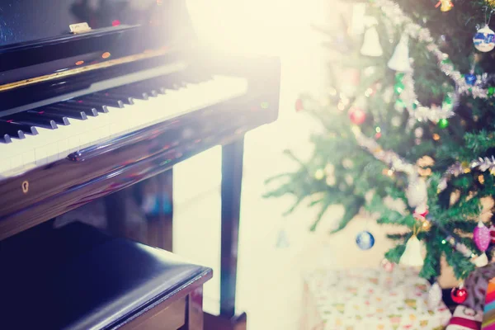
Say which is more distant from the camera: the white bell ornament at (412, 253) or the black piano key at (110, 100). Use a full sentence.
Of the white bell ornament at (412, 253) and the black piano key at (110, 100), the more distant from the viewpoint is the white bell ornament.

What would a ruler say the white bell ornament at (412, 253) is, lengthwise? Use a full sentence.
Taking its longest dimension, the white bell ornament at (412, 253) measures about 6.9 centimetres.

